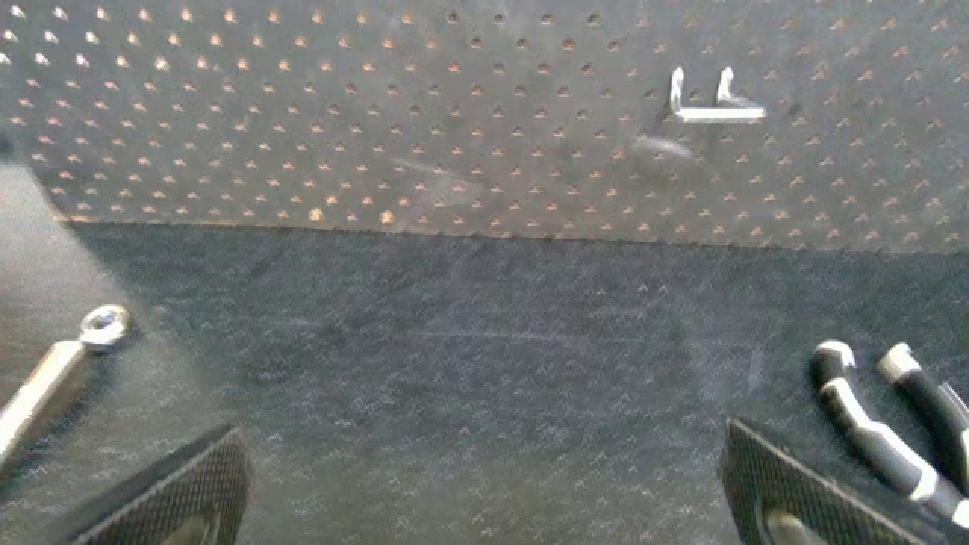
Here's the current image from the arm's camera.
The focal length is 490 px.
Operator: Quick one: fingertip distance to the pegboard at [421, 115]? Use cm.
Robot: 25.3
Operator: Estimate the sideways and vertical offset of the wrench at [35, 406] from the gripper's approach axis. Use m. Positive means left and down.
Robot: 0.227, 0.094
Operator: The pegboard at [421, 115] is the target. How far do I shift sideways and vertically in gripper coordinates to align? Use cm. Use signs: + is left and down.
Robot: 4.9, -2.5
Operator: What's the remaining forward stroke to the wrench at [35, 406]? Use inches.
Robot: 4.1
